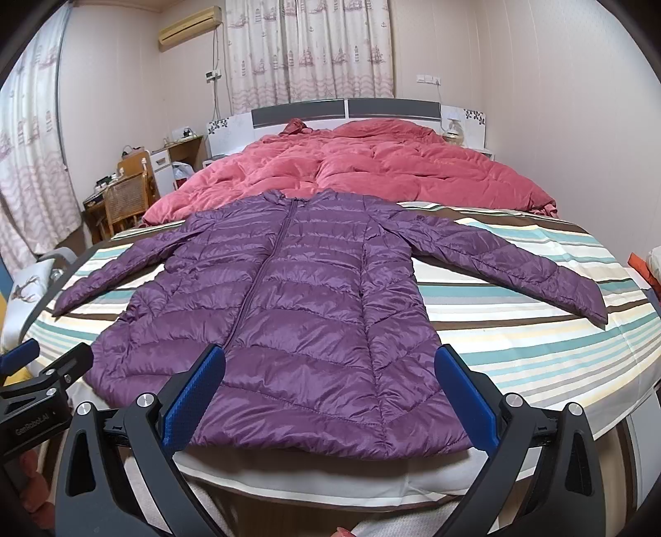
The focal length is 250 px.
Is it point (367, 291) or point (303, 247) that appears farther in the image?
point (303, 247)

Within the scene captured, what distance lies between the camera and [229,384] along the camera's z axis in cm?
18.5

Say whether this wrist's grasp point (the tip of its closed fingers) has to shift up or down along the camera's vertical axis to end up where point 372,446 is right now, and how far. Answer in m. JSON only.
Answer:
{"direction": "down", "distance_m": 0.071}

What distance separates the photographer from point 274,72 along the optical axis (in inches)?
69.96

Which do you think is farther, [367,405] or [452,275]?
[452,275]

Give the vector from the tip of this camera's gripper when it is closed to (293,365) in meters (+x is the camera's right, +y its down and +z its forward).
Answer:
(-0.034, 0.037, 0.072)

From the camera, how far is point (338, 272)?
12.51 inches

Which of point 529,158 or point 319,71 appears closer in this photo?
point 529,158

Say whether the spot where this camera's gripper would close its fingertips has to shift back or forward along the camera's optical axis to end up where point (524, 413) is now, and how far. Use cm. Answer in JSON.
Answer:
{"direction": "back", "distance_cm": 7.7}

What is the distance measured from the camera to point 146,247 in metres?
0.440

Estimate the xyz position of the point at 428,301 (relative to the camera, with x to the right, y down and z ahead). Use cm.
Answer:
(11.9, 3.1, 30.0)

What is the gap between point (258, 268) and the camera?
343mm

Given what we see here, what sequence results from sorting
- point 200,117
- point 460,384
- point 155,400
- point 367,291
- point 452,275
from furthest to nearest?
1. point 200,117
2. point 452,275
3. point 367,291
4. point 460,384
5. point 155,400

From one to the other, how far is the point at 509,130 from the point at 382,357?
238.2 cm

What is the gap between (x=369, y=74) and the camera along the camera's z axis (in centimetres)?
177.6

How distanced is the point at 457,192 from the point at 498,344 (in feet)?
2.164

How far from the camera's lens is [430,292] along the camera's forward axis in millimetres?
314

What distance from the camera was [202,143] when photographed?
2.226 metres

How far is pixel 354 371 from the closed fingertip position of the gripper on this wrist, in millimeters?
82

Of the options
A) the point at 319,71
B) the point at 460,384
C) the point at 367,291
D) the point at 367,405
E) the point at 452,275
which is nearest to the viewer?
the point at 460,384

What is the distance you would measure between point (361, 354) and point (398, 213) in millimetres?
334

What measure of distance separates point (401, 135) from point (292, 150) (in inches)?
38.14

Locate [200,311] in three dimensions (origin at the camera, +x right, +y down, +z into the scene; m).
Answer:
(-0.159, 0.042, 0.274)

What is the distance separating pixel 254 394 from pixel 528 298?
366 millimetres

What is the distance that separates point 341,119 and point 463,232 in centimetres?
213.6

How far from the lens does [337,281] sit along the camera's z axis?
30.6cm

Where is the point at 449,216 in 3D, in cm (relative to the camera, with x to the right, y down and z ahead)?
(25.5, -13.1, 50.4)
